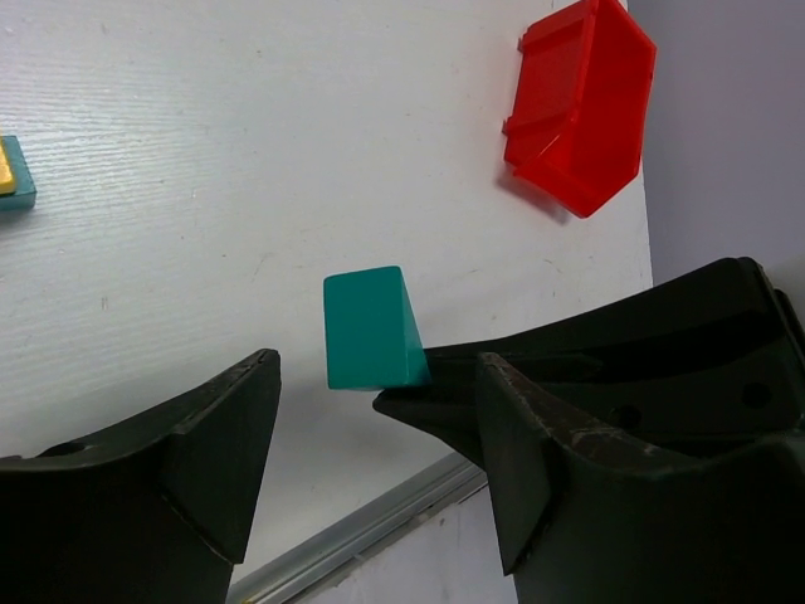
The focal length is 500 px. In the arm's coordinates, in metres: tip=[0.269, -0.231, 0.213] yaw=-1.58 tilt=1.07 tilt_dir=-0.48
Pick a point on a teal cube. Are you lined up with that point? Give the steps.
Teal cube: at (375, 352)
Going straight down, the gripper lands at: (375, 362)
Gap right in the picture: about -0.001 m
Gap up in the picture: about 0.003 m
Picture right, in the arm's axes = (cos(yaw), sin(yaw)) = (cos(-1.58), sin(-1.58)) = (-0.009, -1.000)
Picture up, in the arm's axes = (-sin(yaw), cos(yaw)) = (1.000, -0.009)
Move = gap right * picture right + gap up * picture up = -0.001 * (-0.009, -1.000) + 0.003 * (1.000, -0.009) = (0.003, 0.001) m
Target = tip + move = (0.269, -0.231) + (0.003, 0.001) = (0.272, -0.230) m
Distance to move = sqrt(0.003^2 + 0.001^2) = 0.003 m
Lined up (within 0.02 m)? 0.003 < 0.02, so yes
